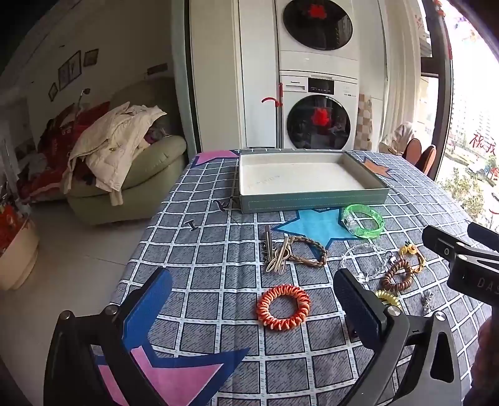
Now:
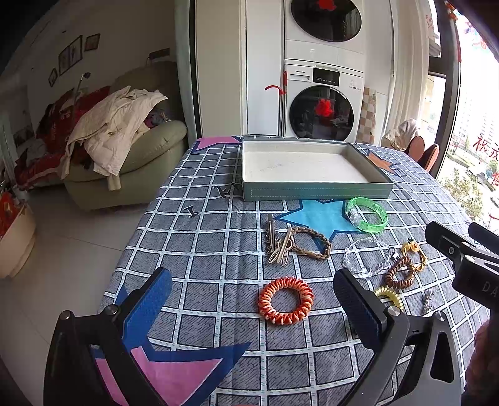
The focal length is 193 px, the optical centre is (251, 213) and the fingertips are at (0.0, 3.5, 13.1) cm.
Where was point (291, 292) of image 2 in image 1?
[289, 299]
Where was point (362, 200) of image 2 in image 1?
[358, 207]
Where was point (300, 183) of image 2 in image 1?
[297, 193]
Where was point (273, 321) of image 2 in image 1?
[271, 327]
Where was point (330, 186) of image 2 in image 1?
[326, 195]
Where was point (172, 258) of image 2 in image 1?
[174, 270]
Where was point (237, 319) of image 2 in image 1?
[236, 326]
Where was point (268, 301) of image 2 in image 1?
[266, 308]
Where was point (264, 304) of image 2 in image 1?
[262, 311]
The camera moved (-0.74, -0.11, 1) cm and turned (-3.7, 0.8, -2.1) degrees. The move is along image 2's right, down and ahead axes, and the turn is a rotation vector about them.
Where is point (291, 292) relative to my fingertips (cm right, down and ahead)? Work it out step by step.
Same point in image 1: (289, 299)
Lens distortion: small
With the camera's turn undone = (289, 299) rotated by (3.7, -0.8, 2.1) degrees = (282, 286)
Shift in x = 282 - 291 = -9 px, too small to triangulate
Depth by eye: about 18.9 cm
Right of the camera: about 4.3 cm
Down from the camera: about 8.3 cm
Offset = (right, down, depth) - fingertips = (4.3, 8.3, 18.9) - (0.0, 3.5, 13.1) = (4.3, 4.8, 5.8) cm
Between the fingers? no
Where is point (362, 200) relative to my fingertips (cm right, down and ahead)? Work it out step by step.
Same point in image 1: (358, 207)
Lens distortion: too large to triangulate
Depth by eye: about 29.7 cm
Right of the camera: about 19.3 cm
Down from the camera: about -2.3 cm
Offset = (right, down, depth) - fingertips = (19.3, -2.3, 29.7) - (0.0, 3.5, 13.1) = (19.3, -5.8, 16.6) cm
Between the fingers? no
